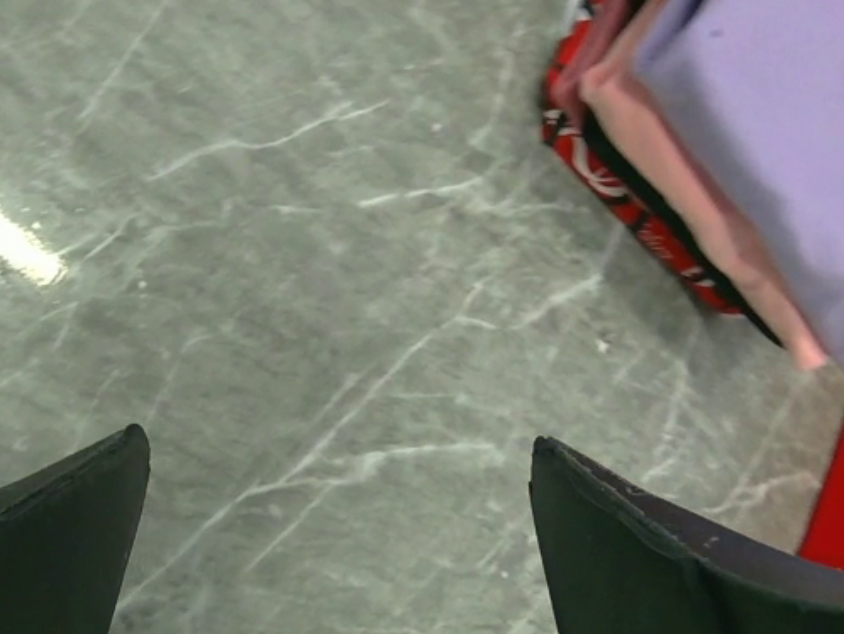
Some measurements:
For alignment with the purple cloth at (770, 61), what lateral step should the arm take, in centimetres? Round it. right by 19cm
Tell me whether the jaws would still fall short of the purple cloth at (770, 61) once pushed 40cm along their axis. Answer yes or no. no
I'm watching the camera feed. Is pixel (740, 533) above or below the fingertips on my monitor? below
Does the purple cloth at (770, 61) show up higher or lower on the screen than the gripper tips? higher
